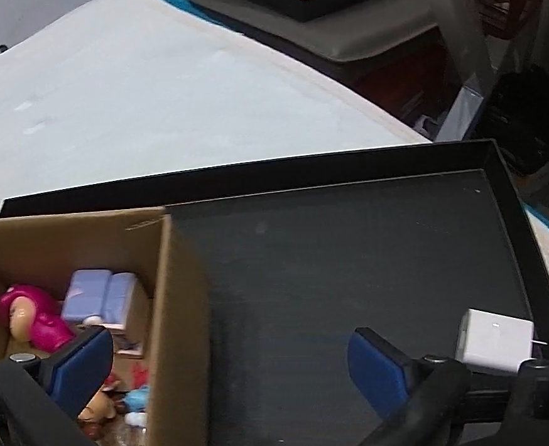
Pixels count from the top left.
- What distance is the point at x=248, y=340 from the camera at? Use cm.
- Its depth is about 29 centimetres.
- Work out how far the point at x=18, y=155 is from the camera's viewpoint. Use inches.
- The camera is 17 inches from the point at x=18, y=155.
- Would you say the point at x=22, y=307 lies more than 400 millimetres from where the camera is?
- no
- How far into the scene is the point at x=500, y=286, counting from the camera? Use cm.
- Its depth is about 29 centimetres.
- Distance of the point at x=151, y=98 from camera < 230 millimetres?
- no
